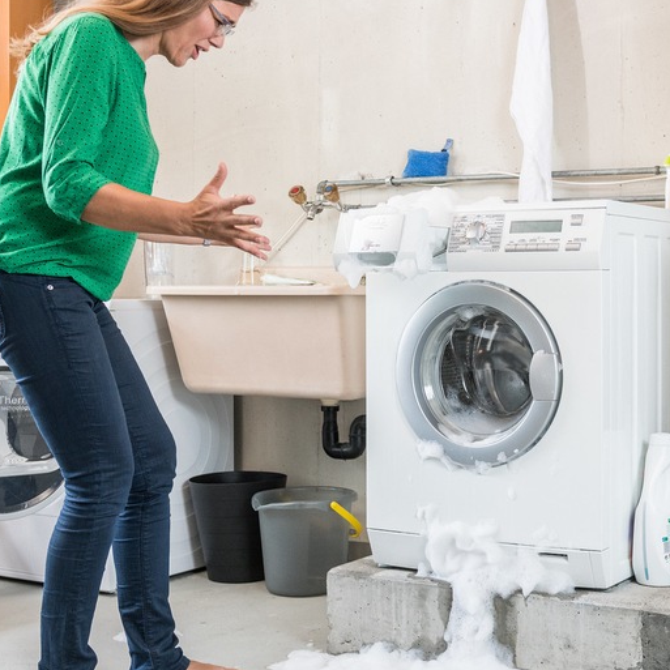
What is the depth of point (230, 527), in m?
3.49
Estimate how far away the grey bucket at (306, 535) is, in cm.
331.8
